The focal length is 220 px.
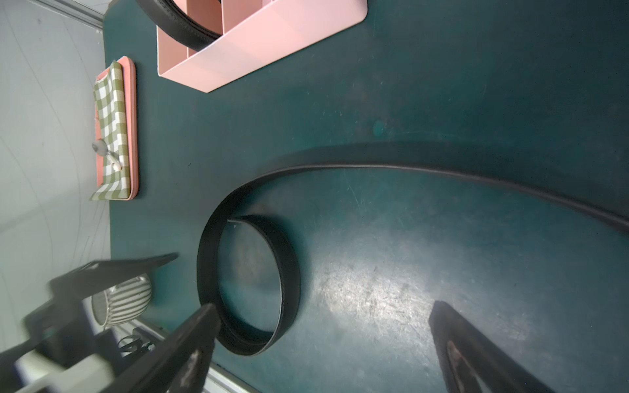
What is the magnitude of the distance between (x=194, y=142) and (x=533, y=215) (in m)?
0.47

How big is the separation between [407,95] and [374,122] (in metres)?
0.04

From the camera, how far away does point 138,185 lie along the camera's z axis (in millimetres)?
516

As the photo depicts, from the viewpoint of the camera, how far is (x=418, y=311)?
0.699ft

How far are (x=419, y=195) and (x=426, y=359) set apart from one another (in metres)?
0.15

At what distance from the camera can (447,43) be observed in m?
0.20

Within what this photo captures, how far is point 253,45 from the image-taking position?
0.873 ft

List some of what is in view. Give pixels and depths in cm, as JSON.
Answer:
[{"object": "mat", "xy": [442, 84], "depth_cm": 20.1}, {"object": "loose belt", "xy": [289, 271], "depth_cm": 26.7}]

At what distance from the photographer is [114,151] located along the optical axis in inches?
21.20

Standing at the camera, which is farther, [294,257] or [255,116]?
[255,116]

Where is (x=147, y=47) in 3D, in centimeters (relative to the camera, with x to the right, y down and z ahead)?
(-37.9, -30.6, 49.2)

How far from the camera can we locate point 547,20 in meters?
0.17

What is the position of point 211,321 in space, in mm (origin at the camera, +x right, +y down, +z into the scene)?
(-45, 51, 94)

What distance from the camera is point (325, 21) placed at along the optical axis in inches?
9.31

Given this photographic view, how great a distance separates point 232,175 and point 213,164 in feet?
0.17

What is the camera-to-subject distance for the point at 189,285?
0.41 meters

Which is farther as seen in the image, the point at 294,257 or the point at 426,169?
the point at 294,257

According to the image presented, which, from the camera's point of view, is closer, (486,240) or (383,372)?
(486,240)
